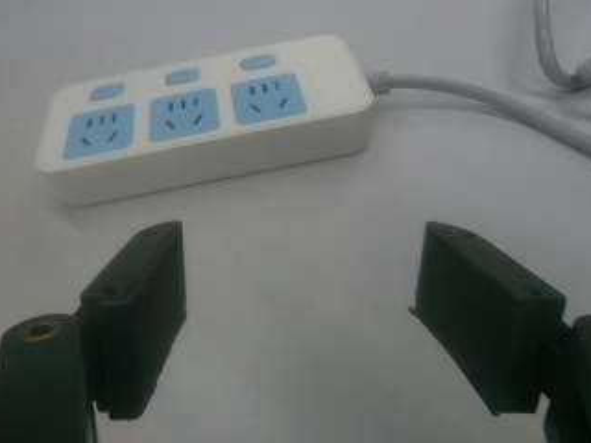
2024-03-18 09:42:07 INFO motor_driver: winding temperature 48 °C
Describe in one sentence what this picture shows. A white power strip with three blue socket panels and a grey cord lies on a pale surface, with two dark gripper fingers in the foreground.
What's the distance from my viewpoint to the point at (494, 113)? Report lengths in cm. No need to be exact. 23 cm
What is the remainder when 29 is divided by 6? 5
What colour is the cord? Grey
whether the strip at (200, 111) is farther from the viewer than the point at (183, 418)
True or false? True
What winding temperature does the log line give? 48 °C
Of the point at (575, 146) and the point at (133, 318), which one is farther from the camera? The point at (575, 146)
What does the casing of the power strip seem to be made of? Plastic
